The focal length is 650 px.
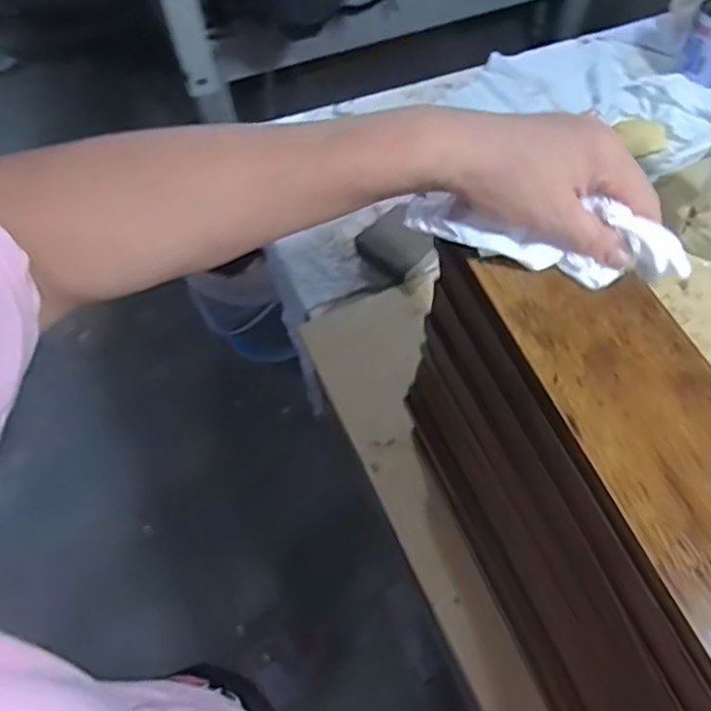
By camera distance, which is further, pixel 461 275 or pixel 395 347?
pixel 395 347

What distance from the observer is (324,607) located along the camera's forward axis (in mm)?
1265

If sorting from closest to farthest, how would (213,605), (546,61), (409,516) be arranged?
(409,516), (546,61), (213,605)

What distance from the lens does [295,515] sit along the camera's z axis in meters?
1.393

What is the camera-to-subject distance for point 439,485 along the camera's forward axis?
526 mm

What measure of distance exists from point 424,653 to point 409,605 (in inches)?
3.19

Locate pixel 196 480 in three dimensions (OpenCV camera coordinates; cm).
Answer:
(-32.0, 24.8, 147.5)

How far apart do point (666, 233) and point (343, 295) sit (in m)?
0.371

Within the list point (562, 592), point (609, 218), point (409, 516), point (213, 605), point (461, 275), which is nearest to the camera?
point (609, 218)

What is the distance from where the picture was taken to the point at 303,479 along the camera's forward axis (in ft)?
4.678

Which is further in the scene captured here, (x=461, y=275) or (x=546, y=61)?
(x=546, y=61)

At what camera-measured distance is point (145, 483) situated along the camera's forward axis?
1480mm

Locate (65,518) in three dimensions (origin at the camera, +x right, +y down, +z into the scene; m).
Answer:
(-0.560, 0.306, 1.446)

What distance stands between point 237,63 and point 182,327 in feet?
2.009

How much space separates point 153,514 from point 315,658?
0.442 metres

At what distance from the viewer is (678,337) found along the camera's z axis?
0.325 m

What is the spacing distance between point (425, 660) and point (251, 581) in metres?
0.357

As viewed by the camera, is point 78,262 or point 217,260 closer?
point 78,262

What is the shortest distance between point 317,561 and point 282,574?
0.072 metres

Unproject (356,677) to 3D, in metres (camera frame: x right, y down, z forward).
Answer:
(0.015, 0.548, 1.239)

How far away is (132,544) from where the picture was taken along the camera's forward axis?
1429mm

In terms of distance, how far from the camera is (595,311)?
336 millimetres

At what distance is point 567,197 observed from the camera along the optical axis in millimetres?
307
